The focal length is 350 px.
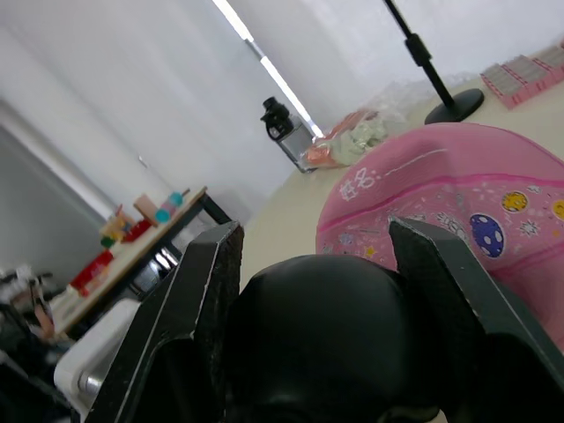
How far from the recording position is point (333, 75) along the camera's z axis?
84.9cm

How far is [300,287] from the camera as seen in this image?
0.243 ft

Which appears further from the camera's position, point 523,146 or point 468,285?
point 523,146

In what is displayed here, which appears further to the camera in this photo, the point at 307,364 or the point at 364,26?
the point at 364,26

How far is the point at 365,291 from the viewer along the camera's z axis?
73 millimetres

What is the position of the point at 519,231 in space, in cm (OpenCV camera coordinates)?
(11.8, 1.1, 17.0)

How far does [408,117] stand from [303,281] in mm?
645

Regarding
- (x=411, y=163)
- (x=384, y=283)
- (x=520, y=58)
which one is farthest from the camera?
(x=520, y=58)

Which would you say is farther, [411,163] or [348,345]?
[411,163]

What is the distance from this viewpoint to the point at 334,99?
89.6cm

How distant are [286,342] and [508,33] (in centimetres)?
68.4

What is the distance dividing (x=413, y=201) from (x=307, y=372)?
7.80 inches

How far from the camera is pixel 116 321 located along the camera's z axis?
0.173m

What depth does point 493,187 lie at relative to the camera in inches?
7.18

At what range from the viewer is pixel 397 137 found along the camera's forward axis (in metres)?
0.235

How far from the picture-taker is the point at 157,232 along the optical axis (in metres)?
1.474

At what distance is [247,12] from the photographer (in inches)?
34.77

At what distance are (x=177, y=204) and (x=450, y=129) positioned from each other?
151.3cm

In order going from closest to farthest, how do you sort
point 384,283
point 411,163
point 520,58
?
point 384,283
point 411,163
point 520,58

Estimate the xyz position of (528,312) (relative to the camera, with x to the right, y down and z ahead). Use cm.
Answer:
(4.3, 1.8, 6.0)

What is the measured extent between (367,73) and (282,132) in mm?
234

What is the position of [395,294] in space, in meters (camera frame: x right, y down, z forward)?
(0.024, 0.019, 0.075)

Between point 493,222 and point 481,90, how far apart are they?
481 millimetres
